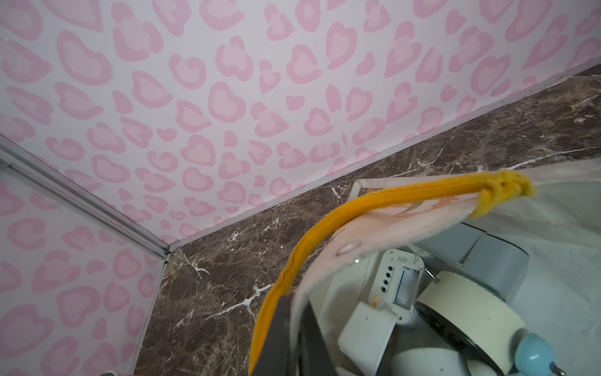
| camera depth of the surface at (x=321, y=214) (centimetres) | 45 |
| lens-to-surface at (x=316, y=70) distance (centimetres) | 39 |
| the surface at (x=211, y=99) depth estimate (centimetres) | 40 |
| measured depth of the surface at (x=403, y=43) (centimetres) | 38 |
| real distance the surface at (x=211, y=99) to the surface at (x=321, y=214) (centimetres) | 31 |
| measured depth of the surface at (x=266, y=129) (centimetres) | 45 |
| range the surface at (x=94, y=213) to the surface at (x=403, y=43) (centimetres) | 74 |
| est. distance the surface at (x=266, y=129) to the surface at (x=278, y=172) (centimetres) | 11 |
